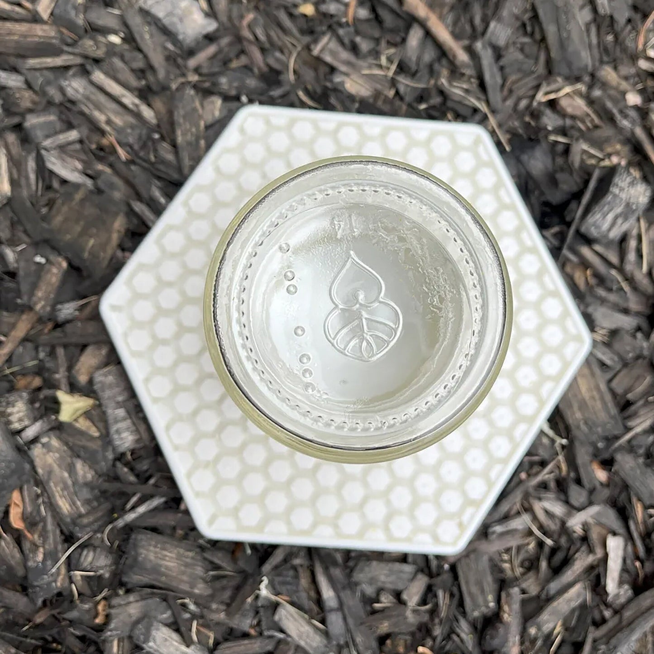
Q1. Width across the glass jar, please.
a) 14.8 centimetres
b) 7.3 centimetres
A1. b

Q2. is the white hexagonal coaster thinner than 23 centimetres across
a) Yes
b) No
A2. a

Q3. Looking at this picture, how long is the wood chip at column 188, row 128?
a) 0.6 centimetres
b) 4.6 centimetres
c) 1.2 centimetres
d) 2.3 centimetres
A3. d

